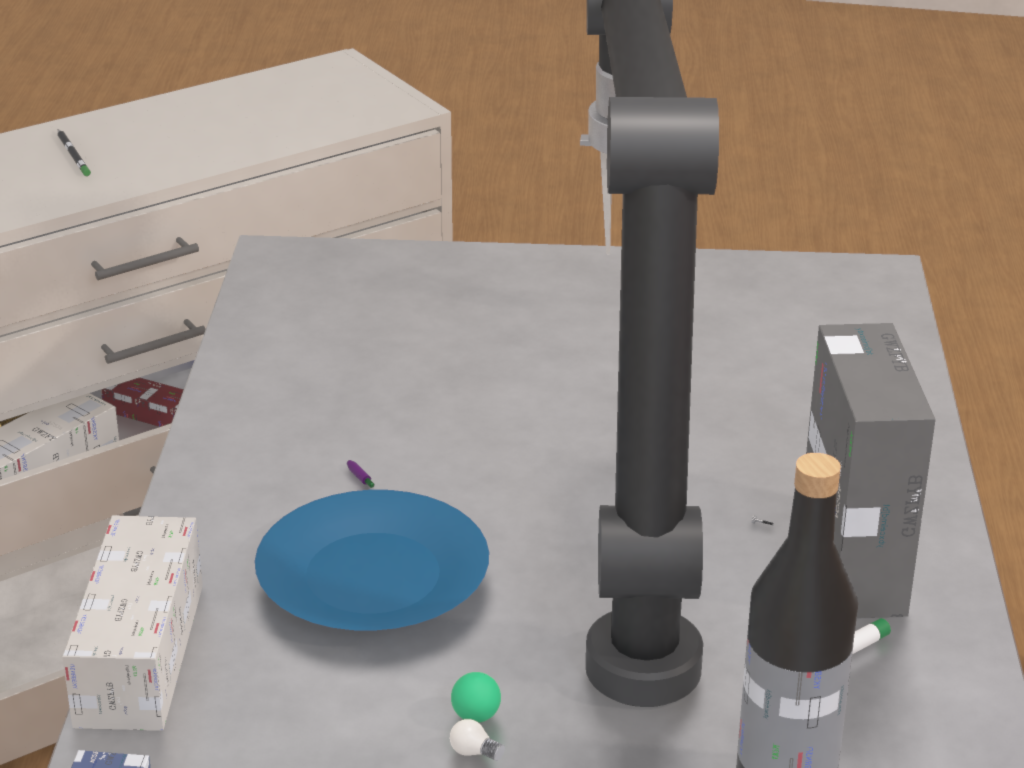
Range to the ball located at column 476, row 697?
1.58 m
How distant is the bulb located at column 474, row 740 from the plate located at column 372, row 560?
0.27 m
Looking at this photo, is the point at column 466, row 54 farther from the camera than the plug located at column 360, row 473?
yes
